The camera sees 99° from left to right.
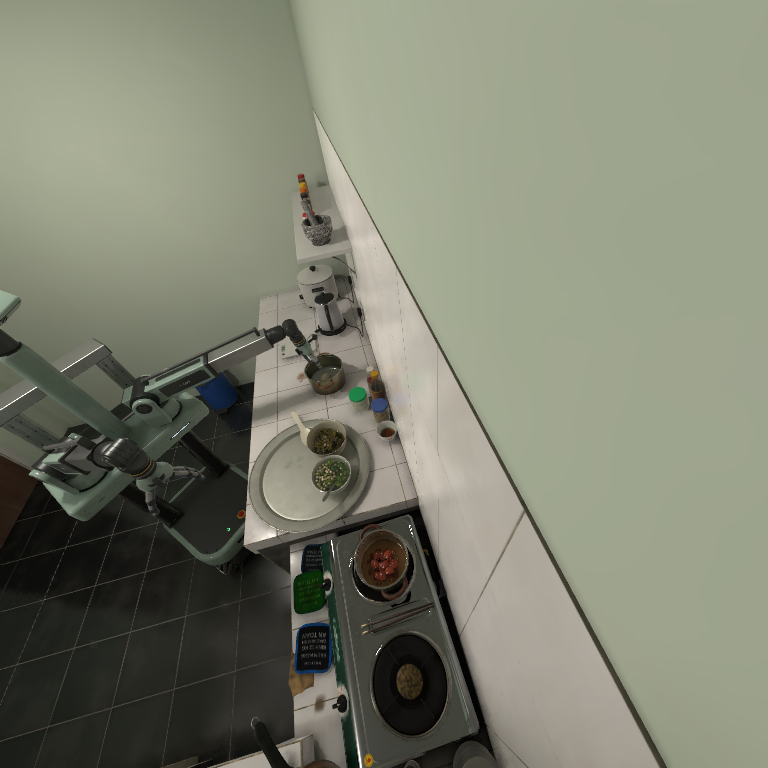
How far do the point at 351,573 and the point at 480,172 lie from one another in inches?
48.88

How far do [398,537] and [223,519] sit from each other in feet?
4.202

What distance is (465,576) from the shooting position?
60.9 cm

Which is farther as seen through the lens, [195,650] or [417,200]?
[195,650]

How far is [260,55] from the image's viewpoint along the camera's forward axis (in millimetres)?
1562

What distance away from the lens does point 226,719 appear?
4.944ft

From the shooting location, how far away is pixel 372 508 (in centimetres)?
126.6

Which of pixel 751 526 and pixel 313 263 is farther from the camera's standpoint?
pixel 313 263

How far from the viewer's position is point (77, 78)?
1.487 metres

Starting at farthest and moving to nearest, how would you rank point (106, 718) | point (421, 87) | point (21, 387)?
point (106, 718) → point (21, 387) → point (421, 87)

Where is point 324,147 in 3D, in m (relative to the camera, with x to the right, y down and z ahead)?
(-0.287, -1.142, 1.572)

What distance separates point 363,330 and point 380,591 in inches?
54.70

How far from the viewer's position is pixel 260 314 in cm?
227.7

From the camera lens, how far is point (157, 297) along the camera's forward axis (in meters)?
2.265

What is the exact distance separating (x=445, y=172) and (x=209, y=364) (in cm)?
135.2

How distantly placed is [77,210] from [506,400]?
8.537 ft

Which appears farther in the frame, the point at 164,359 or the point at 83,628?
the point at 164,359

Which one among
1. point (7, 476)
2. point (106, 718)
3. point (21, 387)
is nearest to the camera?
point (21, 387)

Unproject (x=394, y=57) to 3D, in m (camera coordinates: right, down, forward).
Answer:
(0.009, -0.291, 0.290)

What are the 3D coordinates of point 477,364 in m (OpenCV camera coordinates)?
(0.080, -0.017, 0.279)

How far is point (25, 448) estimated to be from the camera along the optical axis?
2513 millimetres

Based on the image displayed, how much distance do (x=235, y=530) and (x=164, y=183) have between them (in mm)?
1989

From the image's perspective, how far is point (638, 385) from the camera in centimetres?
12.0
